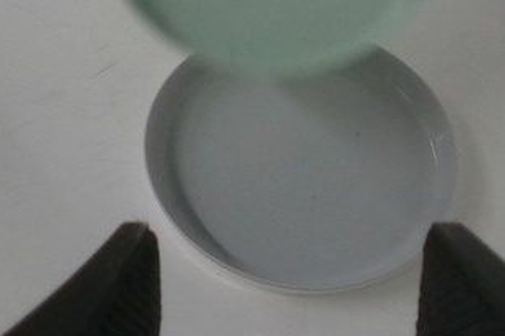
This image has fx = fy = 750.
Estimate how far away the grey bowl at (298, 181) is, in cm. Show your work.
True size ≈ 18.2 cm
Edge pixels: (150, 177), (458, 169)
Size in the image = √((458 - 150)² + (177 - 169)²) = 308 px
Distance = focal length · true size / size in the image = 750 · 18.2 / 308 = 44.3 cm
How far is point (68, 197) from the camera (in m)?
0.443
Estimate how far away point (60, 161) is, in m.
0.459
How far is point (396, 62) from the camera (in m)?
0.494
